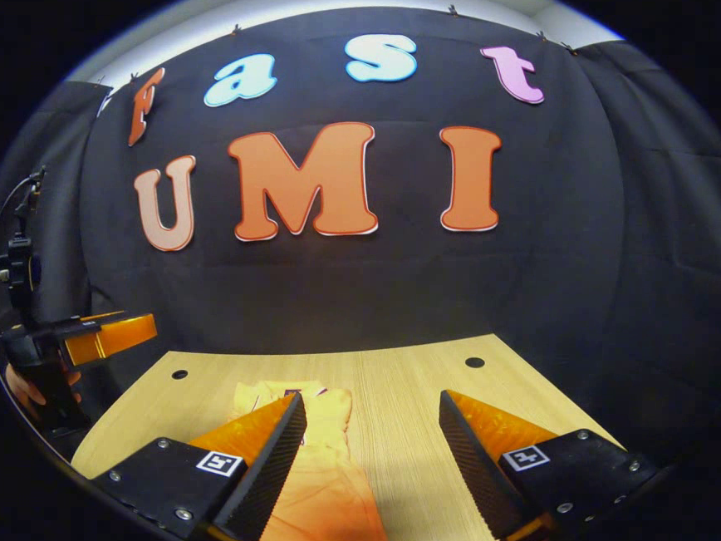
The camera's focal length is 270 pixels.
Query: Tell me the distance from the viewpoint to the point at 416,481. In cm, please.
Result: 25.6 cm
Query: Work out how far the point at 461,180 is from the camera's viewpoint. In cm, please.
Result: 55.5 cm
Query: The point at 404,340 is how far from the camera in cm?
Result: 70.8 cm
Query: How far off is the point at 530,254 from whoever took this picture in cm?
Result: 62.5 cm
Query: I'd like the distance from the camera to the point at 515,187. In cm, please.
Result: 56.0 cm
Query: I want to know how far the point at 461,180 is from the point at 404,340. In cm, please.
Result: 49.2 cm
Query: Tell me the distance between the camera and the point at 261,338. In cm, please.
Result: 69.2 cm
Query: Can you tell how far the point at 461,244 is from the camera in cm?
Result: 61.4 cm
